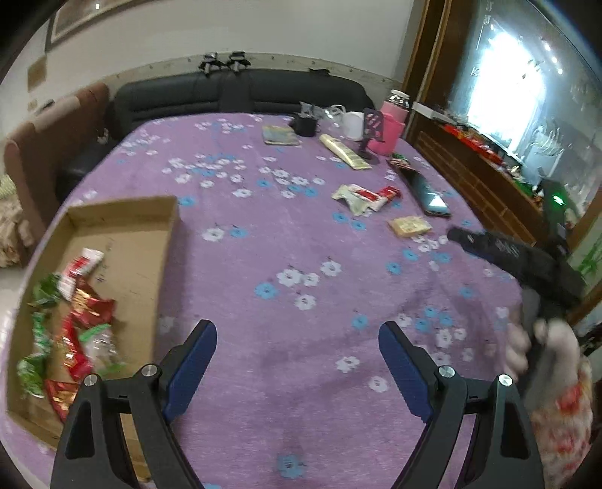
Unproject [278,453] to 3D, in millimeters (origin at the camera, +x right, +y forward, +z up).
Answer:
(-15, 132, -150)

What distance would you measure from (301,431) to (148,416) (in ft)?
0.467

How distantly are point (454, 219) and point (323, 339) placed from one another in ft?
1.249

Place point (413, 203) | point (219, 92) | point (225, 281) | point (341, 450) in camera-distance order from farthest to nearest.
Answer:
point (219, 92) > point (413, 203) > point (225, 281) > point (341, 450)

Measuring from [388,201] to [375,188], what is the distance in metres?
0.044

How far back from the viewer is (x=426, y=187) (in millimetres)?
433

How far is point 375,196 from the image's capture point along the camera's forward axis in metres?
0.362

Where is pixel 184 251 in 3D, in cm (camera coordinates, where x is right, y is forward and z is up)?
(-13.0, 24.4, 0.9)

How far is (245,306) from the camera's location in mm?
216

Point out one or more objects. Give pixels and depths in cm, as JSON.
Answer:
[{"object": "desk", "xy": [286, 240], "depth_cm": 28.1}, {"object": "cardboard tray", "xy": [124, 240], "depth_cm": 23.2}]

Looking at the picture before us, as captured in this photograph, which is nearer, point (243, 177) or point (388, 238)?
point (388, 238)

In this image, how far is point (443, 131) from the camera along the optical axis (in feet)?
3.014

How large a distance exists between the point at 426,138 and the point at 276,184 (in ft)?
4.060

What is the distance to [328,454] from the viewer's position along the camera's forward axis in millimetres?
136

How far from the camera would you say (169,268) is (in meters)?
0.226

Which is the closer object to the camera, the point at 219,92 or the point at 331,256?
the point at 331,256

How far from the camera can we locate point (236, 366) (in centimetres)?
17.6

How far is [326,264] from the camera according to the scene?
10.51 inches
